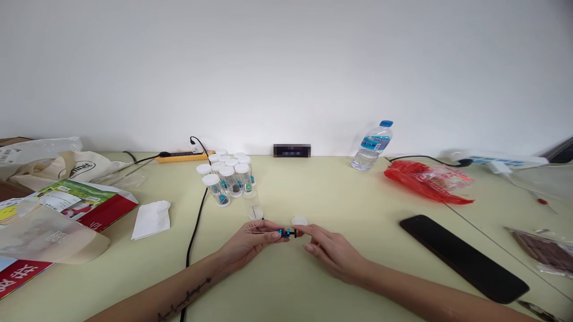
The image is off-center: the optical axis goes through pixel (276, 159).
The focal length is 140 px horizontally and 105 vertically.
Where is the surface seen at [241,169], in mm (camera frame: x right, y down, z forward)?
(-88, 34, 352)

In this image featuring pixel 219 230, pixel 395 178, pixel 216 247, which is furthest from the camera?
pixel 395 178

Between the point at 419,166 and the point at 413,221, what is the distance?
26.9cm

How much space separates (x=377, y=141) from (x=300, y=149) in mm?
256

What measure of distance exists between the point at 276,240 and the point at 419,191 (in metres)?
0.42

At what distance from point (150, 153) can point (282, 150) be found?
2.005 feet

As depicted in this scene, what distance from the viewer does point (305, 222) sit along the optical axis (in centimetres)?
32.8

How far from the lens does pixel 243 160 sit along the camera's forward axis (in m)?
0.38

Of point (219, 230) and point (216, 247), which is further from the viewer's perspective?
point (219, 230)

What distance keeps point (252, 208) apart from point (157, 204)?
0.25m

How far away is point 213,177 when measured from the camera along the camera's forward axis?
1.030 feet

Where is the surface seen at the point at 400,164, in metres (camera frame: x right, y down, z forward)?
(0.430, 0.022, 0.491)

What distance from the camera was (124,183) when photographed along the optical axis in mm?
466

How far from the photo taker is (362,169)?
1.717 feet

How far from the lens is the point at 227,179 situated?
1.281 feet

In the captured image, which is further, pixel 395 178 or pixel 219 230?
pixel 395 178

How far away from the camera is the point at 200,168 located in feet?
1.14

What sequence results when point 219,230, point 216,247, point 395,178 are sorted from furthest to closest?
1. point 395,178
2. point 219,230
3. point 216,247

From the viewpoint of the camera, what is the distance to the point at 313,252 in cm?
22.7

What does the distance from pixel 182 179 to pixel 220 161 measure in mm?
223

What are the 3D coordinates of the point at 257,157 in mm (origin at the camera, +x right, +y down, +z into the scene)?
(-84, -13, 614)

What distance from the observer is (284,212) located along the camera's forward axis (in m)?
0.37
